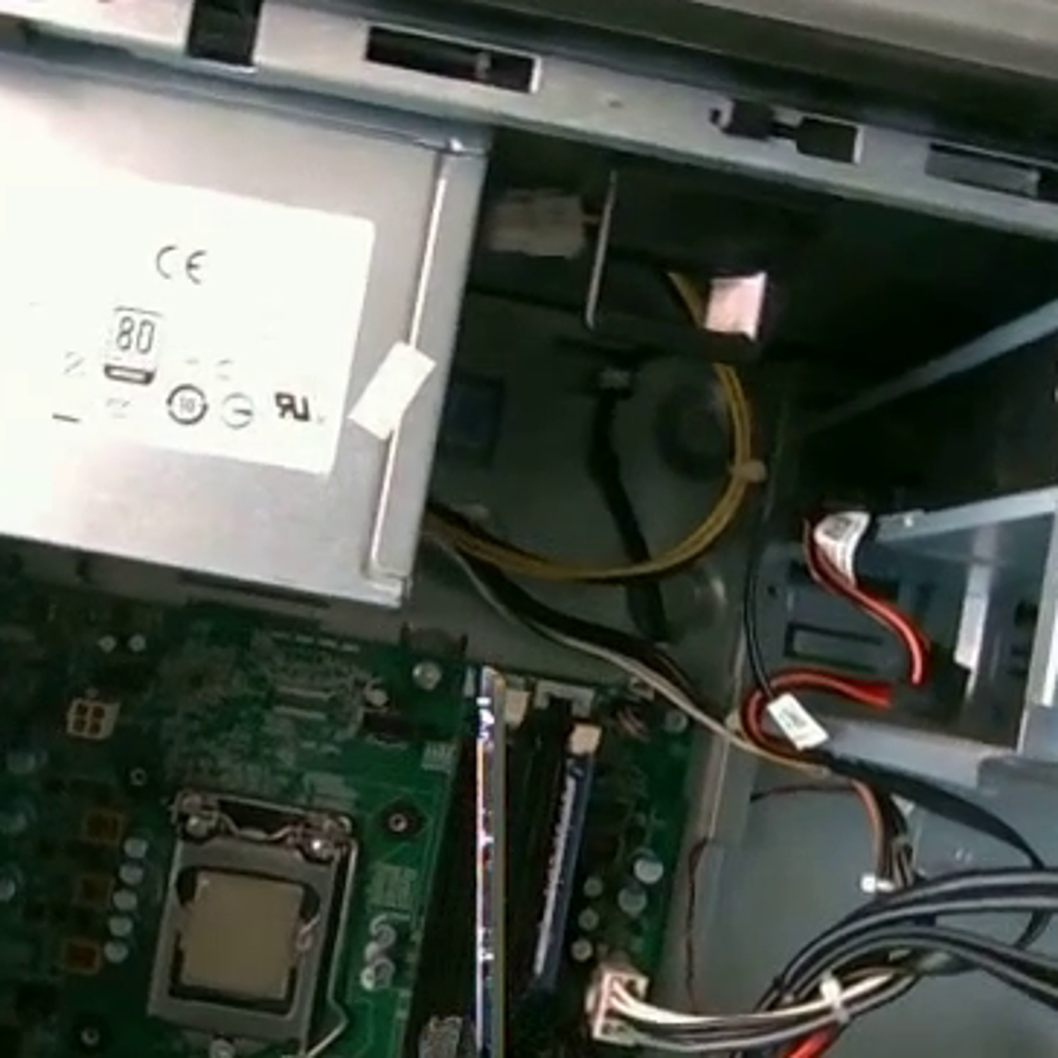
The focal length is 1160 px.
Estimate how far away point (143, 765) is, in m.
0.328
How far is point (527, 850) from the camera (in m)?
0.320
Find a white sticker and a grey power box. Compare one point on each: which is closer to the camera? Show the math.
White sticker: at (789, 713), depth ≈ 26.6 cm
Grey power box: at (111, 312), depth ≈ 18.8 cm
Comparison: 18.8 < 26.6
Closer: grey power box
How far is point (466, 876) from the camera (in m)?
0.330
